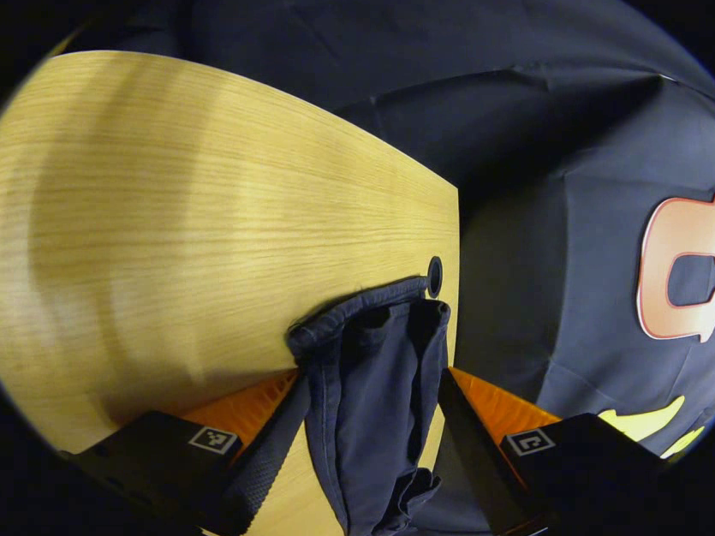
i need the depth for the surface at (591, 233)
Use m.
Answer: Relative to the camera, the surface at (591, 233) sits at a depth of 0.306 m.
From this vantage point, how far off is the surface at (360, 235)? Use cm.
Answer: Looking through the camera, the surface at (360, 235) is about 20.1 cm away.
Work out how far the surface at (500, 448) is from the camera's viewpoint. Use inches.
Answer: The surface at (500, 448) has a depth from the camera of 2.4 in.
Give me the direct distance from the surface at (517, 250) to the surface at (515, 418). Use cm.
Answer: The distance separating the surface at (517, 250) and the surface at (515, 418) is roughly 38.3 cm.
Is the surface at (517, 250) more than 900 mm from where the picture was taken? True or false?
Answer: false
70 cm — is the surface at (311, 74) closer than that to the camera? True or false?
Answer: true
